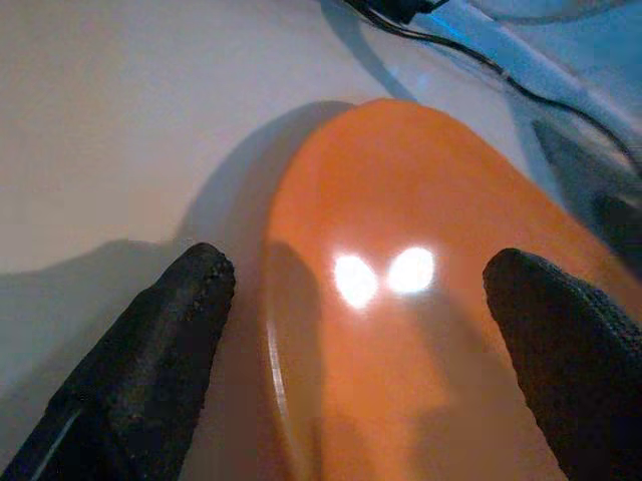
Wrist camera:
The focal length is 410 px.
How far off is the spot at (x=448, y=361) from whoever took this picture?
13.2 cm.
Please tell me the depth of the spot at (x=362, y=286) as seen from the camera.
13.2 cm.
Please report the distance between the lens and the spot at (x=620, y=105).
41.4 cm.
